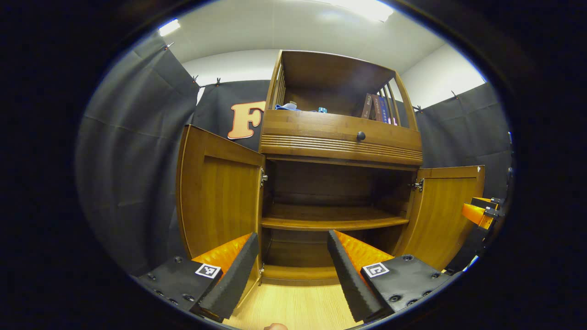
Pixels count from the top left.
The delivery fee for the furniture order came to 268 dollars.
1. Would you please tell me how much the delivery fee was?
The delivery fee was 268 dollars.
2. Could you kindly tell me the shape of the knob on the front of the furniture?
Round.
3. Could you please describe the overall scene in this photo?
A wooden cabinet stands in a room with dark curtains hung around it, and its two lower doors are open. A few items sit in the open upper section, while the jaws of a gripper reach in from the bottom of the view.
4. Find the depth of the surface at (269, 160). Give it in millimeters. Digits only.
498
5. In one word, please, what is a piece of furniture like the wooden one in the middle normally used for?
Storage
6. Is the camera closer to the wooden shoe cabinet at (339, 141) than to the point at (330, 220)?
Yes
